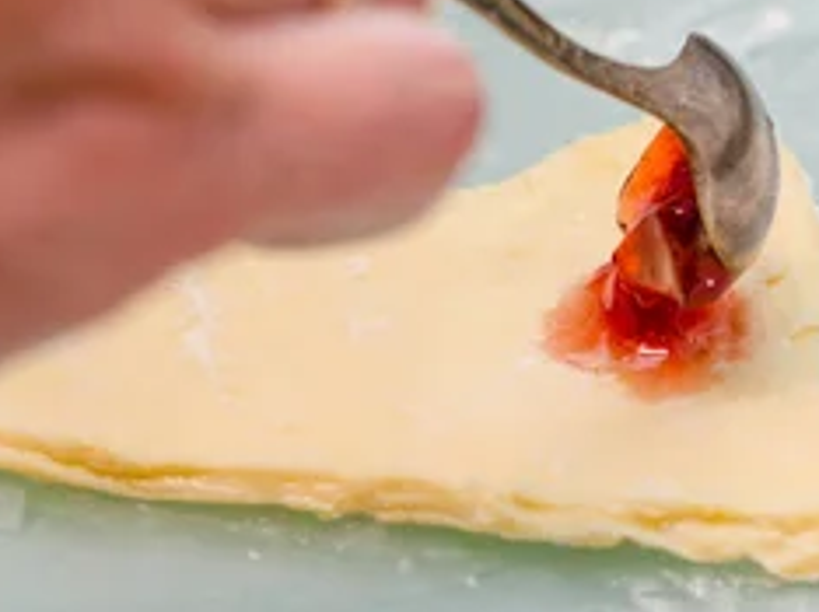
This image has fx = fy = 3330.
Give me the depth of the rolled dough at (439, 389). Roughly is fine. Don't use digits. forty-four centimetres
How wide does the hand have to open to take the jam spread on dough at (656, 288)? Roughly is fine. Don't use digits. two centimetres
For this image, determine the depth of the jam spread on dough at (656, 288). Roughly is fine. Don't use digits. forty-four centimetres
